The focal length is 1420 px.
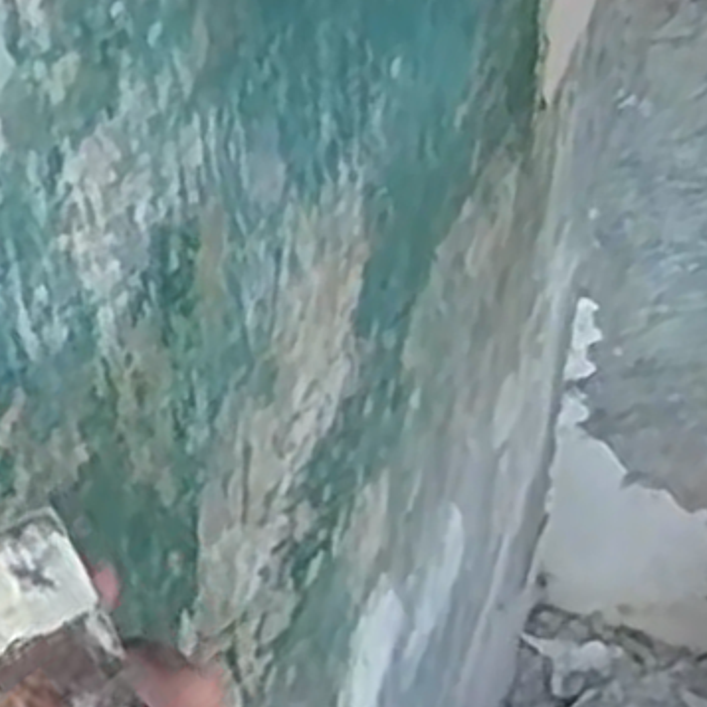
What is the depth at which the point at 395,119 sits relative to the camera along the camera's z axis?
618mm

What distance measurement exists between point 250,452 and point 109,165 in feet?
0.626

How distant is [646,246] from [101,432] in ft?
3.138

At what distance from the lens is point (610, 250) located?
1.316 m

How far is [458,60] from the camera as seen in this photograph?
701 millimetres

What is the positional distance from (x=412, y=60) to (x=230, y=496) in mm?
211

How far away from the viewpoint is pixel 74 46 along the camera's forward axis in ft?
1.120

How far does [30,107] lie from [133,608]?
200 millimetres

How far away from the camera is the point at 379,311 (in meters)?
0.671

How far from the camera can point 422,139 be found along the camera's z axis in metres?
0.672

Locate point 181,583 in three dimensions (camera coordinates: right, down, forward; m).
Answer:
(-0.060, 0.080, 0.509)

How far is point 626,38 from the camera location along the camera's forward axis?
114.5 centimetres

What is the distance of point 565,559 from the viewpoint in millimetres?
1671

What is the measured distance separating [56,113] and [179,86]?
0.215ft

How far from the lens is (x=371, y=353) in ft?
2.245

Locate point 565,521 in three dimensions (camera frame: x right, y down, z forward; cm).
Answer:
(23.9, 18.8, 161.4)

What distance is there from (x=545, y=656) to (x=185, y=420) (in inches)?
51.15

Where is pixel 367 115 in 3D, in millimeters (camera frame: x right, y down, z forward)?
(6, -98, 577)
